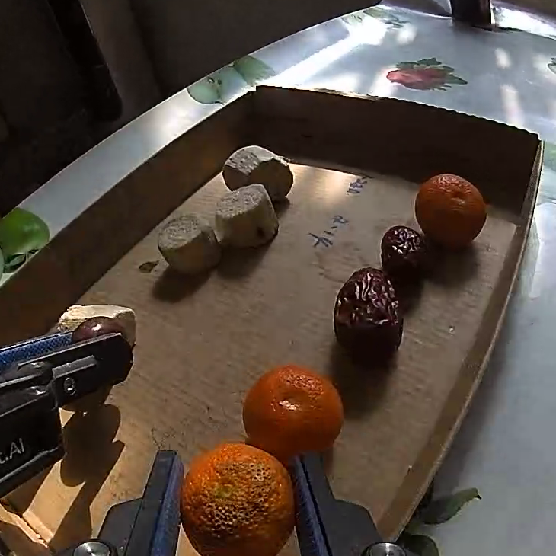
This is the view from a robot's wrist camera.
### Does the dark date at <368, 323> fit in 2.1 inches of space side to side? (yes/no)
Yes

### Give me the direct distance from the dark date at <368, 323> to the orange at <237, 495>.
3.4 inches

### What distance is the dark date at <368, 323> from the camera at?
6.4 inches

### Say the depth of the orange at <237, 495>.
4.1 inches

